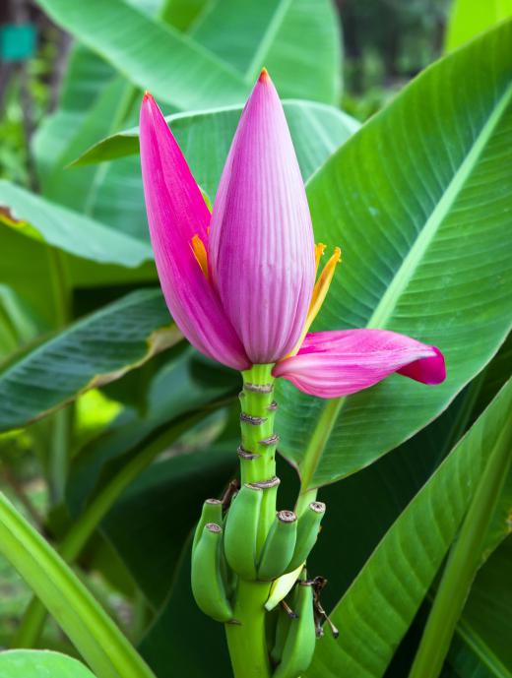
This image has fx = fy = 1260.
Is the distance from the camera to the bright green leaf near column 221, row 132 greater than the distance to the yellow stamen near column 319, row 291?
Yep.
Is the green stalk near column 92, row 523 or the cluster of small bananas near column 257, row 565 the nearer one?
The cluster of small bananas.
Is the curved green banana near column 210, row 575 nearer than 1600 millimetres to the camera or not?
Yep.
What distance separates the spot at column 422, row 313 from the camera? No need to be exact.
815 millimetres.
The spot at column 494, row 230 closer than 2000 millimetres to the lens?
Yep.
